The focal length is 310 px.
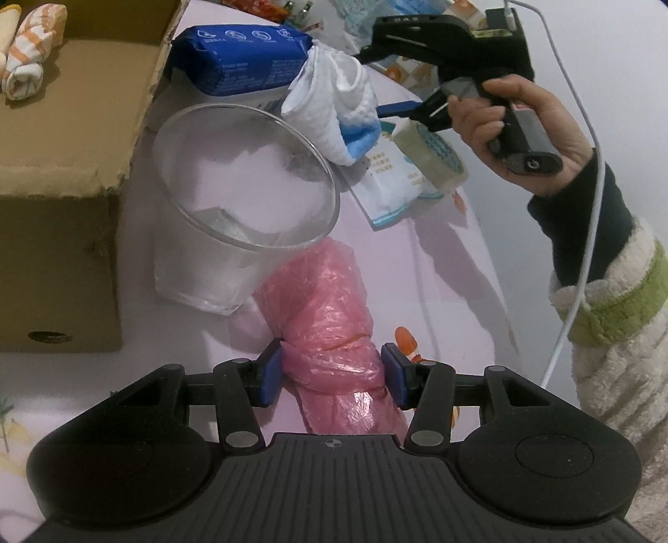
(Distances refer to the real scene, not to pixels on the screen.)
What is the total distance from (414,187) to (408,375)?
0.213 m

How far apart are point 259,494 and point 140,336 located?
0.113 m

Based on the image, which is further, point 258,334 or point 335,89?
point 335,89

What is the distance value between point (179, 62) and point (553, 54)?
105.5 cm

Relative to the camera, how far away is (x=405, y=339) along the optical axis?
0.227 m

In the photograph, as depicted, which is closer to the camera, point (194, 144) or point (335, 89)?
point (194, 144)

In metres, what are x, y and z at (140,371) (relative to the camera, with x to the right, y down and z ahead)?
(-0.089, 0.044, 0.119)

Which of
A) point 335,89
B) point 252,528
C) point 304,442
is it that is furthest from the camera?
point 335,89

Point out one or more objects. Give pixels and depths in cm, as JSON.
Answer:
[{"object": "counter", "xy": [442, 267], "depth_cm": 30.4}, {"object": "crinkly pink plastic roll", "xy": [323, 318], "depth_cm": 14.1}]

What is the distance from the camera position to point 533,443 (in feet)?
0.171

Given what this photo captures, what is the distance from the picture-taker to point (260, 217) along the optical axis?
0.162 m

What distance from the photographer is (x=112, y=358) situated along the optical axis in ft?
0.371

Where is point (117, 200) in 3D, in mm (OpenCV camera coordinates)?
(-35, -12, 41)

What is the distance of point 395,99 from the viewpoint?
475mm

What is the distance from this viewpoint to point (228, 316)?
15.8cm

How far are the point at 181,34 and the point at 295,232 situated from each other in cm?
14.9

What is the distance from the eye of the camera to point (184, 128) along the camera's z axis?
10.7 cm

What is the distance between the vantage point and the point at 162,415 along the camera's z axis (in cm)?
6.2
